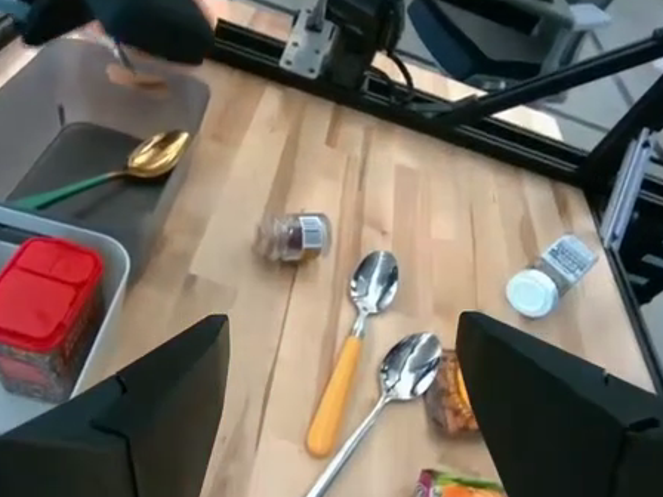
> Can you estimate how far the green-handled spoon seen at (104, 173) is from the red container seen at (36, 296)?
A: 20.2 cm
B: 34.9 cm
A
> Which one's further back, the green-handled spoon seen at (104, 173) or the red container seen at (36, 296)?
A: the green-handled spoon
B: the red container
A
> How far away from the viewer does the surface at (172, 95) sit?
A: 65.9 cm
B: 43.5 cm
B
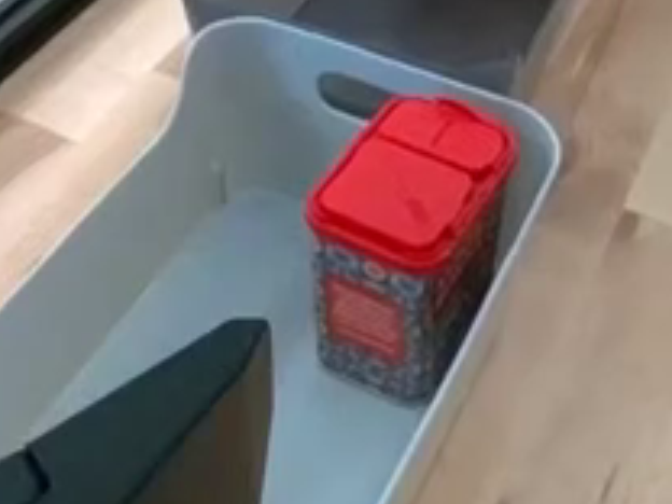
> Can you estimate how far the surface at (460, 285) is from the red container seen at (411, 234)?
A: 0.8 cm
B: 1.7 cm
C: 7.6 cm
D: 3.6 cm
D
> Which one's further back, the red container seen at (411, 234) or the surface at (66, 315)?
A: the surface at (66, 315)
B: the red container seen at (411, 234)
A
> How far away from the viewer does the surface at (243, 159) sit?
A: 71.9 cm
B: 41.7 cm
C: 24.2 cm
B
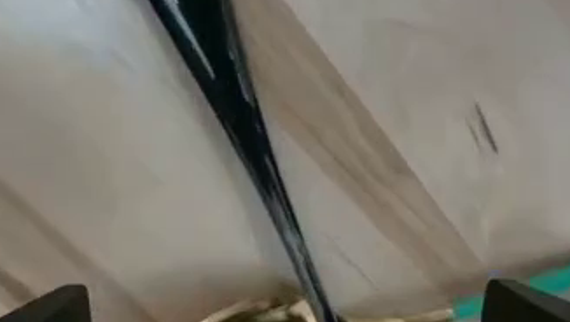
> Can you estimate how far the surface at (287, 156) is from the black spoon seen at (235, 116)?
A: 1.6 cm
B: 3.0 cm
A
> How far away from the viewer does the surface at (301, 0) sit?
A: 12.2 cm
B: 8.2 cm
A
